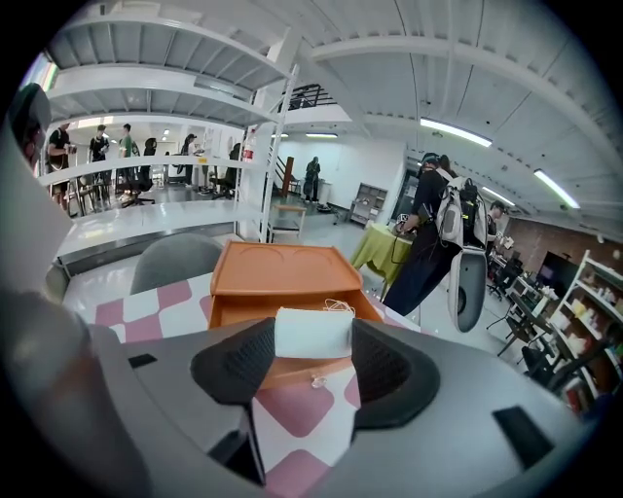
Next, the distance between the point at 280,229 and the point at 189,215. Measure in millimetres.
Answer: It's about 937 millimetres.
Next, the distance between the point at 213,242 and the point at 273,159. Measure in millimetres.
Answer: It's about 1071 millimetres.
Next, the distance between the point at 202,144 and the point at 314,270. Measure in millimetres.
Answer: It's about 6825 millimetres.
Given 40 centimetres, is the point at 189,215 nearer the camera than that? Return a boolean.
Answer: False
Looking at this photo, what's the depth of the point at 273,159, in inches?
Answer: The point at 273,159 sits about 45.2 inches away.
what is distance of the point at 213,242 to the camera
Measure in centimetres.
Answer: About 39.3 centimetres.
